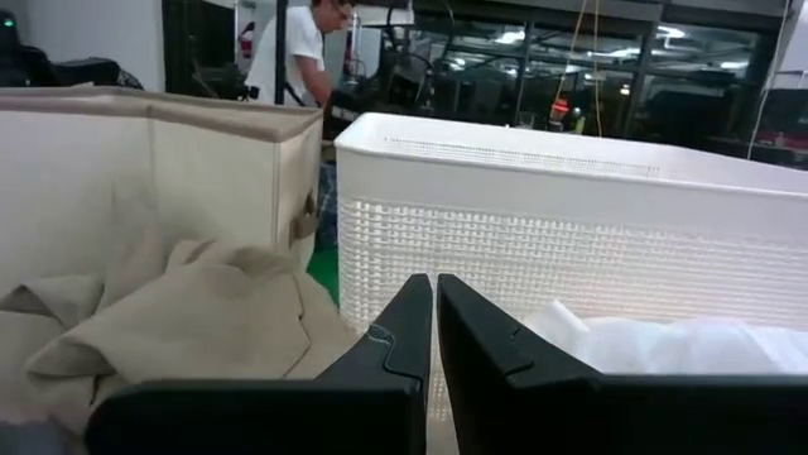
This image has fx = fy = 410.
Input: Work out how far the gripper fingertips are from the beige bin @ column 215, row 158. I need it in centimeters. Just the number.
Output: 24.9
